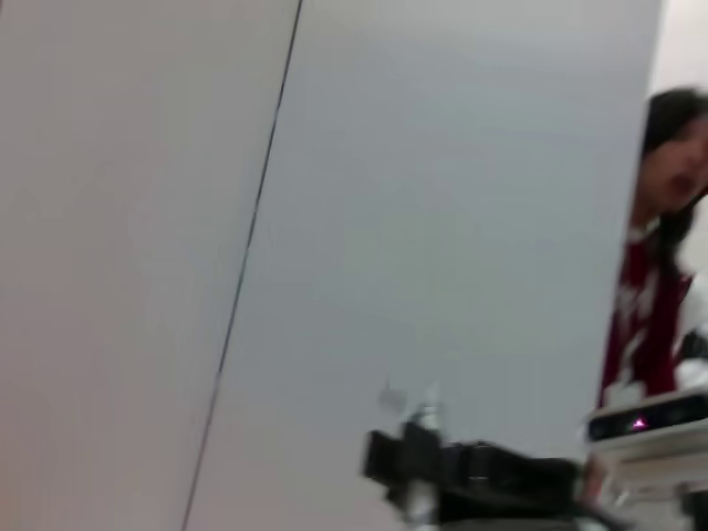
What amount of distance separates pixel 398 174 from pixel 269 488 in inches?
14.85

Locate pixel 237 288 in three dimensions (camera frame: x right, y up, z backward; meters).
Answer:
(-0.127, -0.023, -0.783)

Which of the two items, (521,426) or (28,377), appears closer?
(28,377)

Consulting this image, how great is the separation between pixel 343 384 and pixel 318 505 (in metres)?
0.131

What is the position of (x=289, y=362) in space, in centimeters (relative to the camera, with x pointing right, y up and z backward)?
(-6.4, -10.6, -75.8)

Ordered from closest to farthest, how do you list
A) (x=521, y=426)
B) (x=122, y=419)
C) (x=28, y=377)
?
(x=28, y=377) < (x=122, y=419) < (x=521, y=426)

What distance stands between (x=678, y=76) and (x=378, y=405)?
1951 millimetres

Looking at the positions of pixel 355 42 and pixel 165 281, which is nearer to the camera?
pixel 165 281

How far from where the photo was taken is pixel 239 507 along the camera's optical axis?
74.7 cm

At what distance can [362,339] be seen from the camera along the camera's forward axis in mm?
746

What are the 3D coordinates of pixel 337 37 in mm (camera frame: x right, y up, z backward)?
(-10, 270, -790)

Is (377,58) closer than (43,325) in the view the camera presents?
No

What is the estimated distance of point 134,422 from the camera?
63.0cm

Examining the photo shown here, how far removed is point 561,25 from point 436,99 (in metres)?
0.153

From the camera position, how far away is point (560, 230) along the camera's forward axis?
717 mm

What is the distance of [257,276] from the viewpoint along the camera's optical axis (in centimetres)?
77.7

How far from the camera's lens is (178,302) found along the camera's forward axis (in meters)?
0.669

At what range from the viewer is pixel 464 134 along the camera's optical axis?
0.749 meters

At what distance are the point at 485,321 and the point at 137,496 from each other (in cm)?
39.3

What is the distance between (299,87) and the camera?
31.19 inches

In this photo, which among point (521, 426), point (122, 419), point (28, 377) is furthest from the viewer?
point (521, 426)

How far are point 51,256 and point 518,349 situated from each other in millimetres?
462

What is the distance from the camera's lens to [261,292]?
0.774 meters
